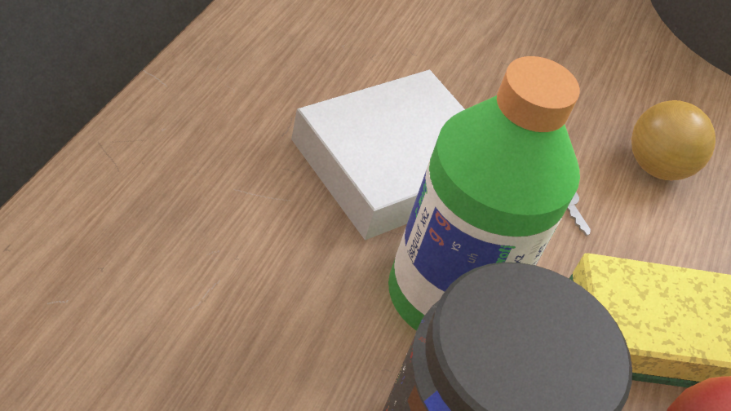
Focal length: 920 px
(1) Which of the spot at <421, 55> or the box @ <375, 147> is the shorter distance from the camera?
Solution: That would be the box @ <375, 147>.
(2) What distance is the spot at <724, 69> from the camera at?
Solution: Somewhere near 63.7 centimeters.
(3) What depth would a depth sensor at the camera report for the ball @ <673, 140>?
Solution: Its depth is about 52.0 centimeters.
(4) What's the depth to the spot at <647, 218>?
Solution: The depth is 53.0 centimeters.
(5) How much distance separates the camera from the bottle @ <490, 186>?
Solution: Maybe 37.1 centimeters.
(6) Along the camera's optical axis, how much farther is the spot at <406, 170> than the spot at <719, 386>?
Solution: Just about 8.7 centimeters.
(7) depth of the spot at <551, 406>
Solution: It's roughly 31.5 centimeters from the lens.
(8) The spot at <542, 338> is less than 47 centimeters from camera, true? Write 1 for yes and 0 for no.
Solution: 1
